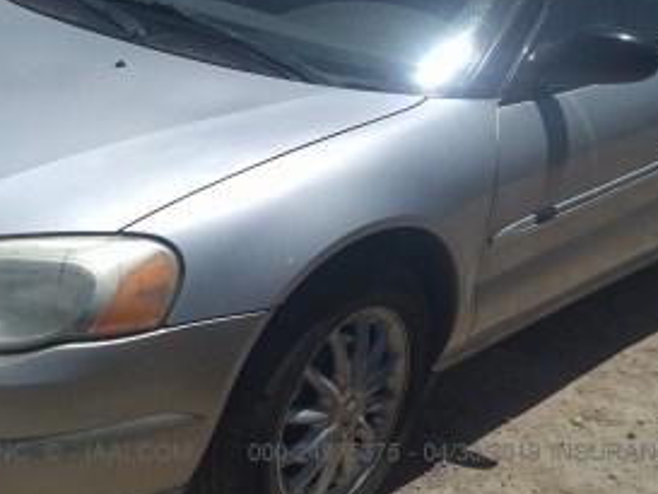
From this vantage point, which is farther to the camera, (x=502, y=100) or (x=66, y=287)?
(x=502, y=100)

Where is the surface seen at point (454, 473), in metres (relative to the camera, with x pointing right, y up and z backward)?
(0.34, -0.62, -3.54)

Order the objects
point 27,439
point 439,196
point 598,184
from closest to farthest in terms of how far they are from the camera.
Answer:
point 27,439, point 439,196, point 598,184

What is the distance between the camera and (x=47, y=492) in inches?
98.0

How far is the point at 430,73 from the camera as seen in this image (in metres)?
3.24

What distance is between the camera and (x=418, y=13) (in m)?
3.45

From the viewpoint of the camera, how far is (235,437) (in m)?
2.72

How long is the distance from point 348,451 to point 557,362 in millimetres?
1369

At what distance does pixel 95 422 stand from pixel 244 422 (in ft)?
1.24

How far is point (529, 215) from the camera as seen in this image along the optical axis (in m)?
3.38

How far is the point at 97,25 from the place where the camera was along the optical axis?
11.4 ft

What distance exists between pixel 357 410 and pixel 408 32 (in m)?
1.03

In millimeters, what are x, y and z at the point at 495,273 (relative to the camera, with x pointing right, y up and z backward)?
(434, -67, -3350)

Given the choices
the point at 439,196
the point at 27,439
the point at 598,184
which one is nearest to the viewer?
the point at 27,439

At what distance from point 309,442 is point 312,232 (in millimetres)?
548

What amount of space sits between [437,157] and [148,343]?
936 mm

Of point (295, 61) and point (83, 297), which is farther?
point (295, 61)

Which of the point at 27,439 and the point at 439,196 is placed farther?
the point at 439,196

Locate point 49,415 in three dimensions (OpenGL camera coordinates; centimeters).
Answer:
(-54, -32, -240)

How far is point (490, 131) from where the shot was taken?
3.21 metres

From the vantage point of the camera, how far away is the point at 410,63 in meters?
3.28

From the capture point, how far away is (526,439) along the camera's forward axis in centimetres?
376

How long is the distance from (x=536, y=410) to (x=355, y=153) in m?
1.40
